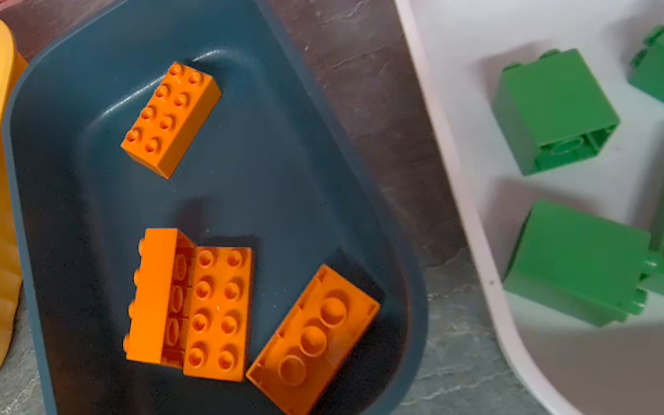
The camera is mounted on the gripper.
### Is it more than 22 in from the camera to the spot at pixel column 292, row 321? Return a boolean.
false

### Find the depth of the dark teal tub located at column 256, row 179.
11.5 in, roughly.

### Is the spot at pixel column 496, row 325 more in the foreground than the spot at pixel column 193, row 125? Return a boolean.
true

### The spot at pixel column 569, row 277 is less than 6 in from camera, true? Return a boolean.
false

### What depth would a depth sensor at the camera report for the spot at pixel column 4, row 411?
Looks like 10.3 in.

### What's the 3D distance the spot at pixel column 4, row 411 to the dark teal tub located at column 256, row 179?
I'd say 7.8 in.

